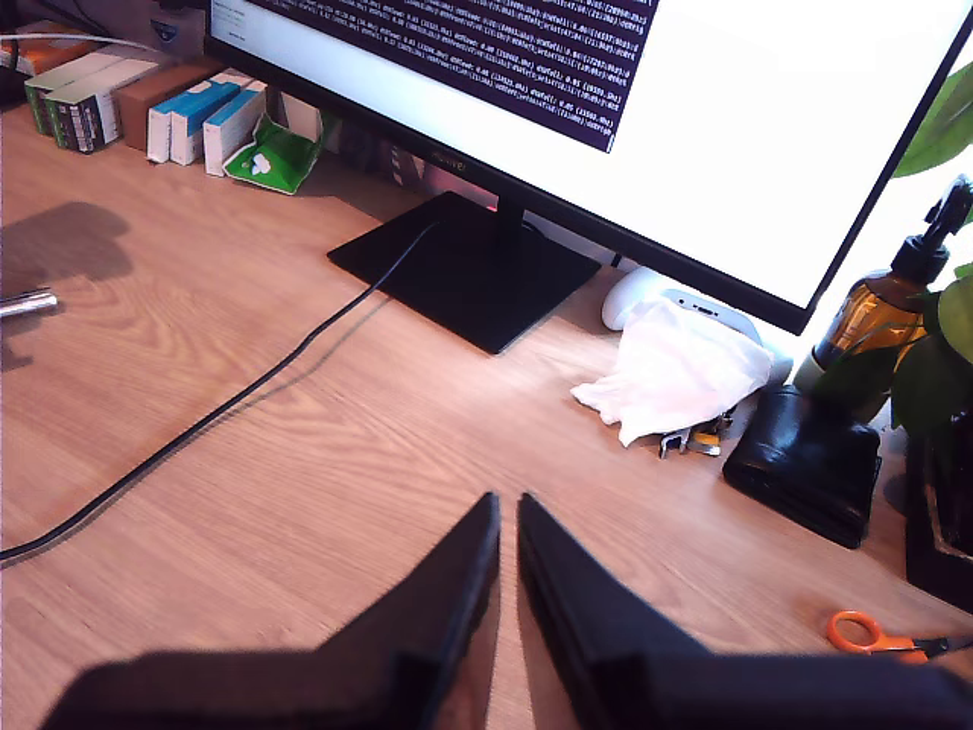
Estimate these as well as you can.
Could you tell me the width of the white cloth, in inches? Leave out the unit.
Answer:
3.5
